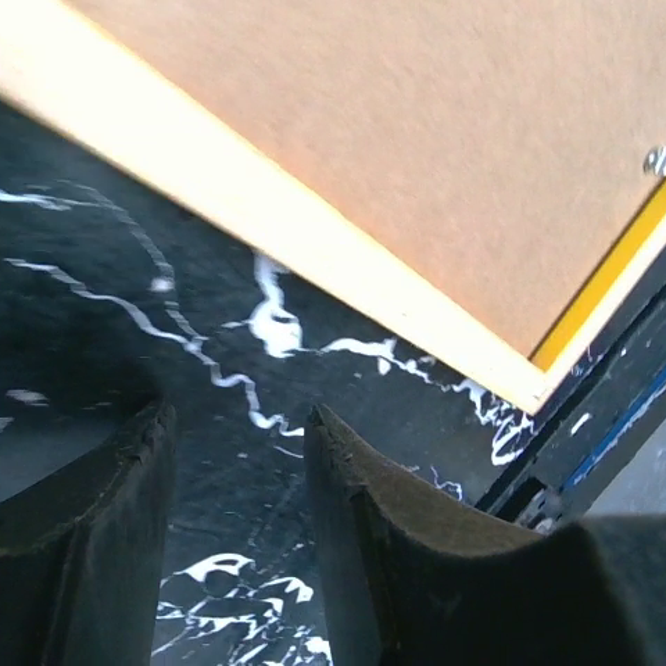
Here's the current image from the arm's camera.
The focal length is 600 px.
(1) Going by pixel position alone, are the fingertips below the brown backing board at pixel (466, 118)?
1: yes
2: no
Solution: 1
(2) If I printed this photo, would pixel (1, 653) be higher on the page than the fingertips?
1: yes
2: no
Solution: 2
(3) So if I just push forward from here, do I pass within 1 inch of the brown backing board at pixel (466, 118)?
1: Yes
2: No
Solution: 2
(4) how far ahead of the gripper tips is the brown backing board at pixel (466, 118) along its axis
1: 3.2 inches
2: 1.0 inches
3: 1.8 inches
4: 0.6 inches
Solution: 3
